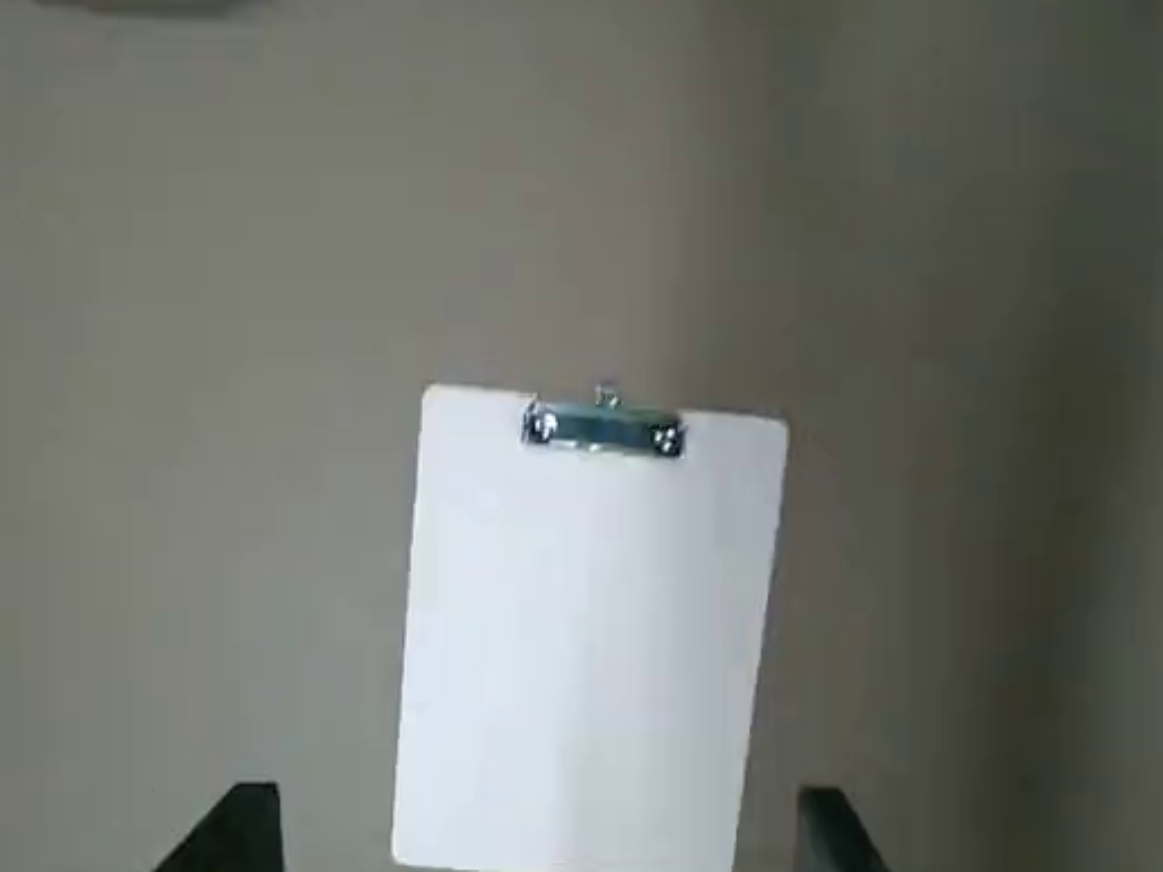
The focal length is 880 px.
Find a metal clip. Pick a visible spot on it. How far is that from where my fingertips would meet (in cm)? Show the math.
Where the fingertips would meet: pixel (544, 800), depth ≈ 15.6 cm
Metal clip: pixel (590, 425), depth ≈ 52.8 cm
Forward = object depth - fingertip depth = 52.8 - 15.6 = 37.2 cm
Right of the fingertips ≈ 0.8 cm
Down from the fingertips ≈ -10.5 cm
Distance = √(forward² + right² + down²) = √(37.2² + 0.8² + (-10.5)²) = 38.7 cm
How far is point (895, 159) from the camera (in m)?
0.511
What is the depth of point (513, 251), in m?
0.516
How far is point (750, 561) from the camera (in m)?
0.542
